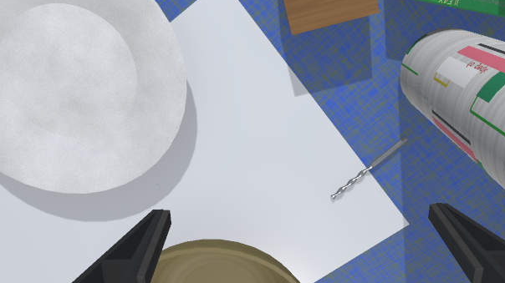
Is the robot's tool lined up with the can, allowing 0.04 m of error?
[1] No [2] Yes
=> 1
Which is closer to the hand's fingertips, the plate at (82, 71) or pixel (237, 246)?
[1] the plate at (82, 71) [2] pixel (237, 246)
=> 2
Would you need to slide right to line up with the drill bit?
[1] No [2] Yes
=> 2
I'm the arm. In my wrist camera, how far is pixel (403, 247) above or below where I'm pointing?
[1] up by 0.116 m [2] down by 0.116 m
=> 2
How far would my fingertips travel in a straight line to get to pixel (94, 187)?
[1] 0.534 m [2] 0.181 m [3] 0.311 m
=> 2
